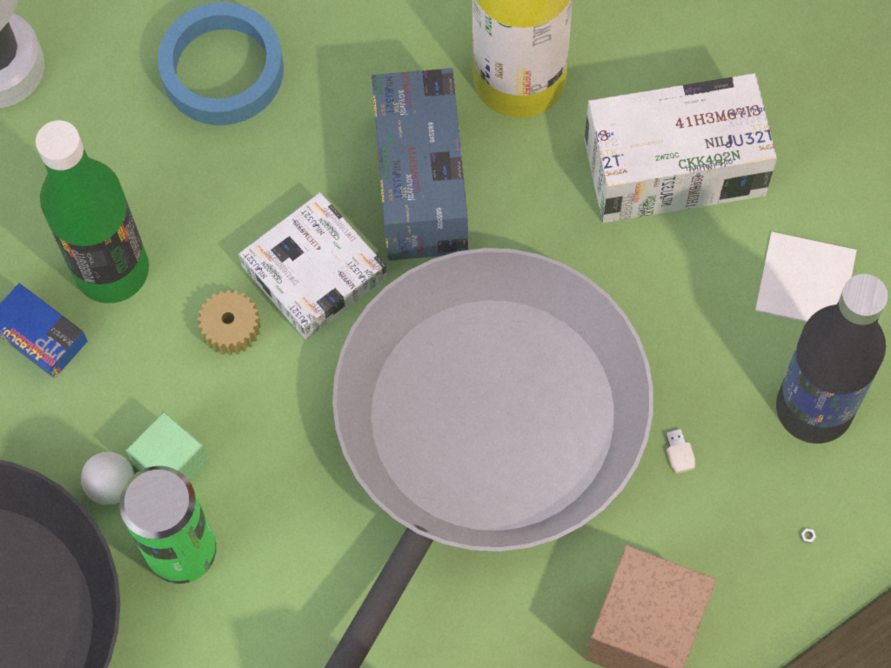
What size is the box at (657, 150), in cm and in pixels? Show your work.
True size ≈ 14.2 cm
Endpoints: (589, 162), (769, 132)
Apparent size = √((769 - 589)² + (162 - 132)²) = 182 px
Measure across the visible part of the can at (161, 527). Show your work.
True size ≈ 5.1 cm
Endpoints: (134, 539), (202, 510)
Apparent size = √((202 - 134)² + (539 - 510)²) = 74 px
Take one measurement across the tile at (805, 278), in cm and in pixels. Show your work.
True size ≈ 6.7 cm
Endpoints: (797, 319), (814, 240)
Apparent size = √((814 - 797)² + (319 - 240)²) = 81 px
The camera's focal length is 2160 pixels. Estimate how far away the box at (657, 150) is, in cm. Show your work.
Depth = focal length × true size / apparent size = 2160 × 14.2 / 182 = 168.5 cm
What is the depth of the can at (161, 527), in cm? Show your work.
Depth = focal length × true size / apparent size = 2160 × 5.1 / 74 = 148.9 cm
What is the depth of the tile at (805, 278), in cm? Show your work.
Depth = focal length × true size / apparent size = 2160 × 6.7 / 81 = 178.7 cm
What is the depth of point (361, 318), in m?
1.64
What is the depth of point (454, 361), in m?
1.67
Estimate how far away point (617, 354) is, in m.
1.65
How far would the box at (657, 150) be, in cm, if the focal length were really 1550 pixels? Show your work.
Depth = focal length × true size / apparent size = 1550 × 14.2 / 182 = 120.9 cm
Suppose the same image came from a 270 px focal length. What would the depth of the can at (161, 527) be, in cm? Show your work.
Depth = focal length × true size / apparent size = 270 × 5.1 / 74 = 18.6 cm
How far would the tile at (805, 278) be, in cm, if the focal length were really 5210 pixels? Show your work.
Depth = focal length × true size / apparent size = 5210 × 6.7 / 81 = 431.0 cm
